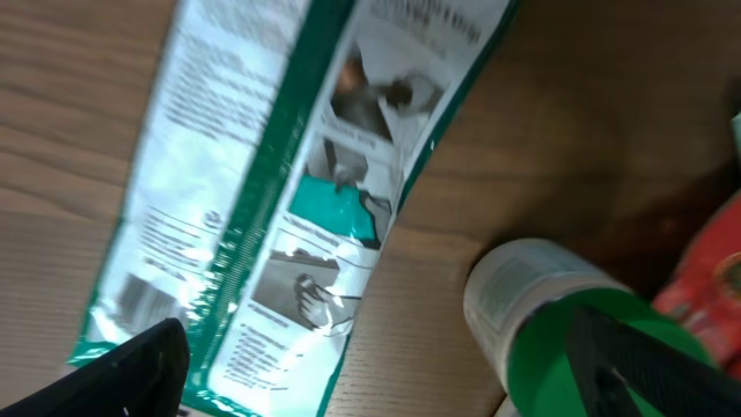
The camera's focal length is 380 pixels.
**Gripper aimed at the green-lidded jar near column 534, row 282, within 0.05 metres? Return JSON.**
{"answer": false}

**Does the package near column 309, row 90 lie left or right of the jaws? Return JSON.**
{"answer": "left"}

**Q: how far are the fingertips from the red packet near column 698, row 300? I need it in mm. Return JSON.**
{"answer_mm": 192}

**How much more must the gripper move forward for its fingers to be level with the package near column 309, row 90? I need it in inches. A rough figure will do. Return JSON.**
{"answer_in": 4}

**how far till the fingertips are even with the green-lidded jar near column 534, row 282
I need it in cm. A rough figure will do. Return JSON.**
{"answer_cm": 6}

